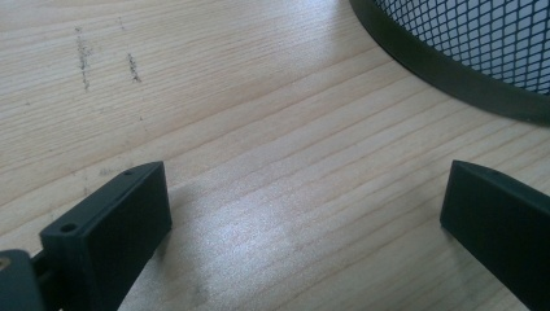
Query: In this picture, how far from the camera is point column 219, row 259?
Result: Point column 219, row 259 appears at a camera distance of 118 mm.
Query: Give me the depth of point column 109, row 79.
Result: The camera depth at point column 109, row 79 is 155 mm.
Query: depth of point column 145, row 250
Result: Point column 145, row 250 has a depth from the camera of 80 mm.
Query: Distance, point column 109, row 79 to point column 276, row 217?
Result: Measured in 3D, the distance from point column 109, row 79 to point column 276, row 217 is 119 mm.
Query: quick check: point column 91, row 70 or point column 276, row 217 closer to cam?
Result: Of point column 91, row 70 and point column 276, row 217, the one in front from the camera's view is point column 276, row 217.
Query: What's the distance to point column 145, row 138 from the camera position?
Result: Point column 145, row 138 sits 141 mm from the camera.
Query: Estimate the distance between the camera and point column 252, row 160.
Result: The picture puts point column 252, row 160 at a depth of 137 mm.
